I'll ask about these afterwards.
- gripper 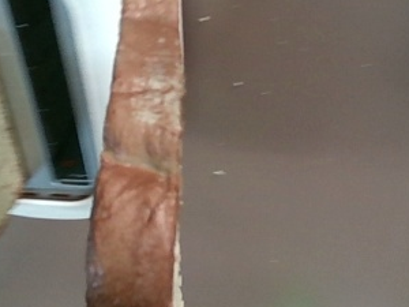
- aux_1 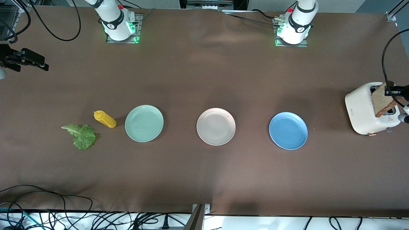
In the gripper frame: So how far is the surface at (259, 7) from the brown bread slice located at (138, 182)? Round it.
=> approx. 34 centimetres
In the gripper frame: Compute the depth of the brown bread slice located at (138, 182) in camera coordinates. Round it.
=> approx. 10 centimetres
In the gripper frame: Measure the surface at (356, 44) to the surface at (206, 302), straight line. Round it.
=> approx. 37 centimetres
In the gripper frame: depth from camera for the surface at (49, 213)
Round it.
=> approx. 34 centimetres
